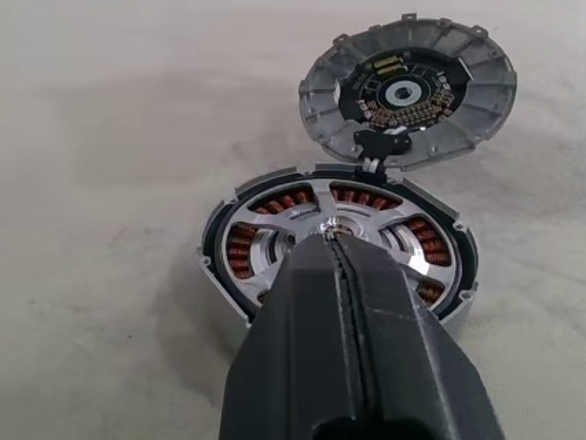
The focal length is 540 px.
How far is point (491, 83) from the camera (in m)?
0.23
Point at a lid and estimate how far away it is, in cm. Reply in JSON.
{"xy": [406, 94], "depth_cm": 24.0}
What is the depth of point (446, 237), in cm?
18.7
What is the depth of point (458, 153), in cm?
22.1
